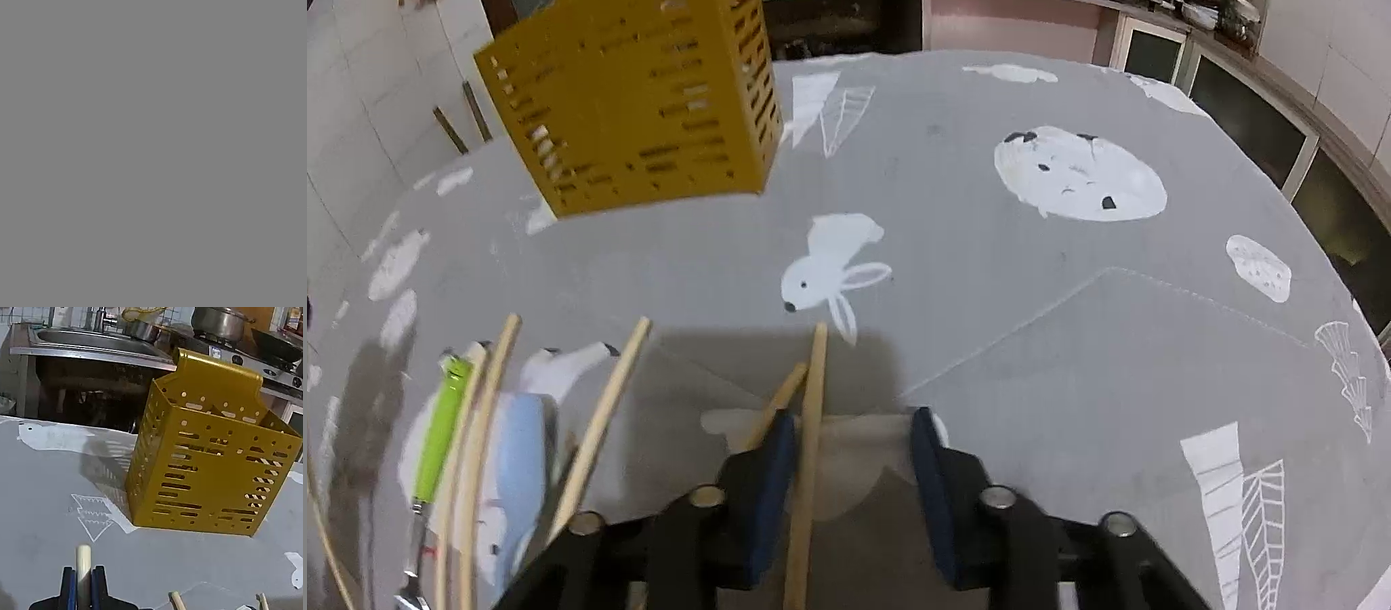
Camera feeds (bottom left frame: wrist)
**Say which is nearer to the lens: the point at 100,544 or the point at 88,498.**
The point at 100,544.

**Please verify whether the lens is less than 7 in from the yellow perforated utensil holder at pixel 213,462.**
Nope.

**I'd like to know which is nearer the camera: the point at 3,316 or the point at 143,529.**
The point at 143,529.

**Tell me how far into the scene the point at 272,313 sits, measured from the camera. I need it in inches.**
66.7 in.

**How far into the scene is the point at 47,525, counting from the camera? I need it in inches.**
10.4 in.

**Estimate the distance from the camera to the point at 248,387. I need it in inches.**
13.0 in.

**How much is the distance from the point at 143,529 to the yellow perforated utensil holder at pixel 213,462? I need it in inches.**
3.7 in.

